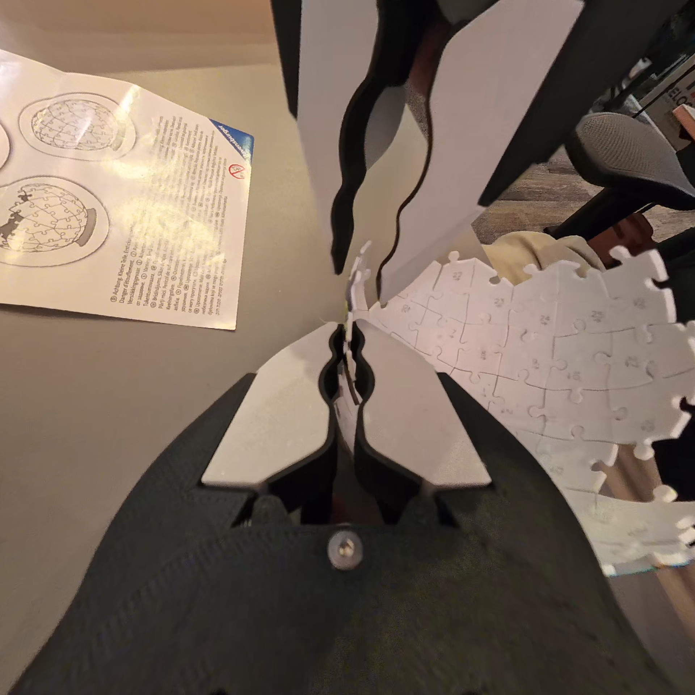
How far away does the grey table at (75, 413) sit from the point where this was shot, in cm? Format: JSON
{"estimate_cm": 11.8}
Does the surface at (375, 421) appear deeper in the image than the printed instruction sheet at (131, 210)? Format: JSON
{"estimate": false}
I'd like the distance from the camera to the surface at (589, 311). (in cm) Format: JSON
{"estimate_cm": 13.0}
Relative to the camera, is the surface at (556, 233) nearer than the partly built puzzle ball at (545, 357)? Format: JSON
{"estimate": false}
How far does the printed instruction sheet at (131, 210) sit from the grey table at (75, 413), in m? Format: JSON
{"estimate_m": 0.105}
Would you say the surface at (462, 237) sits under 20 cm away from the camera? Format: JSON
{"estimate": false}
